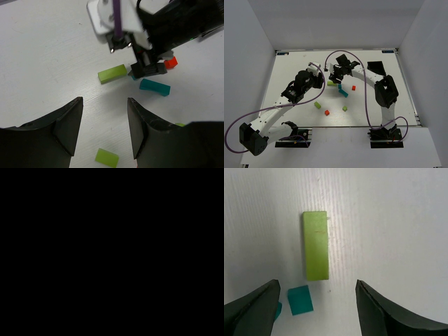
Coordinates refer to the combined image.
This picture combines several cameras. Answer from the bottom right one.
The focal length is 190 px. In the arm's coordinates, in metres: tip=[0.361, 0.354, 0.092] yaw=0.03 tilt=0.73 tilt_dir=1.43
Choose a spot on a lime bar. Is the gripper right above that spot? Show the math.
Lime bar: pixel (316, 245)
Spot straight below the gripper: (311, 269)
Gap right in the image ~ 0.005 m
Gap up in the image ~ 0.026 m
Image right, in the arm's axes = (cos(yaw), sin(yaw)) = (cos(0.03), sin(0.03)) = (1.000, 0.030)
Image up, in the arm's axes = (-sin(yaw), cos(yaw)) = (-0.030, 1.000)
Move = gap right * image right + gap up * image up = 0.005 * (1.000, 0.030) + 0.026 * (-0.030, 1.000) = (0.004, 0.026) m
Target = tip + move = (0.361, 0.354) + (0.004, 0.026) = (0.365, 0.380) m
Length of the move = sqrt(0.004**2 + 0.026**2) = 0.026 m
Lined up (within 0.02 m)? 0.026 >= 0.02, so no
